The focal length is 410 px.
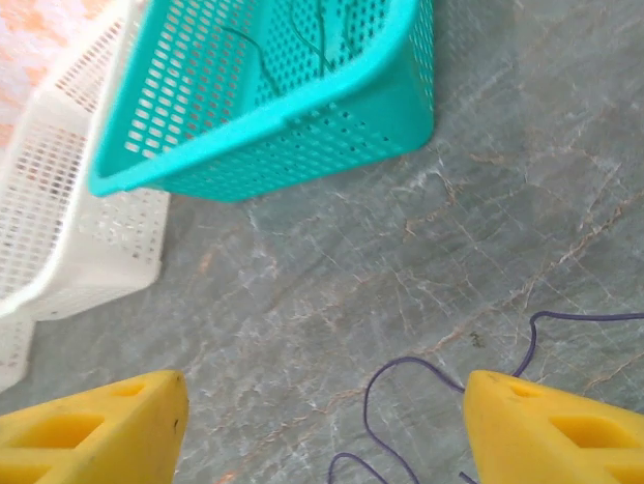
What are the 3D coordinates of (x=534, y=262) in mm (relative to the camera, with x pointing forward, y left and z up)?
(193, -102, -10)

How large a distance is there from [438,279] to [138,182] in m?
0.185

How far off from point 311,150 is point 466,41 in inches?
5.10

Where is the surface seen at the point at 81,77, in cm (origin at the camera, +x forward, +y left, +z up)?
(52.1, 31.4, 21.4)

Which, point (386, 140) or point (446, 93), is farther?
point (446, 93)

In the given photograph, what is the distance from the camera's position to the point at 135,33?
1.294 ft

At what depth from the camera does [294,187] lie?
315 mm

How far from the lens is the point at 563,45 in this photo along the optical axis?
22.1cm

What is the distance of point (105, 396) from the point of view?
3.05 inches

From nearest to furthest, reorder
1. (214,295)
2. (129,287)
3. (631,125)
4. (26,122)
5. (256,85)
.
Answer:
(631,125) → (214,295) → (129,287) → (256,85) → (26,122)

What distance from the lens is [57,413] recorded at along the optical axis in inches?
2.84

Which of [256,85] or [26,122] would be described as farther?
[26,122]

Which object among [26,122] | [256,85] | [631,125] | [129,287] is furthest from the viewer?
[26,122]

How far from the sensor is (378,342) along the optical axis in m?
0.229

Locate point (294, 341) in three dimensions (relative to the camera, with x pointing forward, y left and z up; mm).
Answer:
(265, 18, -65)

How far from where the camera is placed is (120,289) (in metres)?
0.370

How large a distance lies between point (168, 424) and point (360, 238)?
18.8 cm

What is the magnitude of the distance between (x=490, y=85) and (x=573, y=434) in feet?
0.721

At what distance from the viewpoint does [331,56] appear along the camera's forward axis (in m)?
0.338

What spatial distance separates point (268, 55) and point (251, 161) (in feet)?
0.662

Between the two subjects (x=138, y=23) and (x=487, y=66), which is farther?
(x=138, y=23)

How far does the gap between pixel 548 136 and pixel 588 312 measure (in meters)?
0.093

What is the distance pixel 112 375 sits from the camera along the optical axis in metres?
0.382
